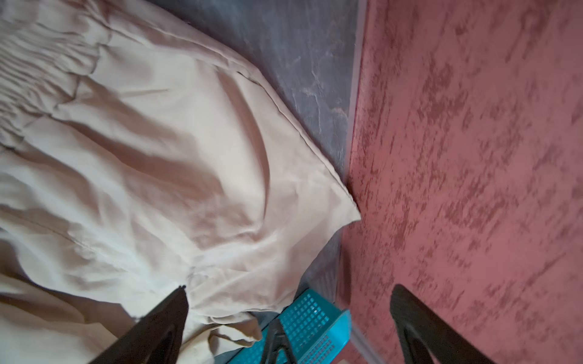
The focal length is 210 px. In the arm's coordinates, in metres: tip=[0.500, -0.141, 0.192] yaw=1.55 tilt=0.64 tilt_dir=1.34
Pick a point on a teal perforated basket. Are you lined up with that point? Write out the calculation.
Teal perforated basket: pixel (316, 325)
Going straight down, the gripper lands at: (189, 155)
Offset right in the picture ≈ 0.147 m
Offset up in the picture ≈ -0.412 m
Picture right, in the arm's axes = (cos(yaw), sin(yaw)) = (cos(1.55), sin(1.55)) = (0.021, 1.000)
Picture up, in the arm's axes = (-sin(yaw), cos(yaw)) = (-1.000, 0.021)
Move = offset right · picture right + offset up · picture up = 0.147 · (0.021, 1.000) + (-0.412) · (-1.000, 0.021) = (0.415, 0.138) m
Goal = tip + move = (0.500, -0.141) + (0.415, 0.138) = (0.915, -0.003) m
Length of the move = √(0.415² + 0.138²) = 0.437 m
Lined up (within 0.02 m)? 0.437 ≥ 0.02, so no
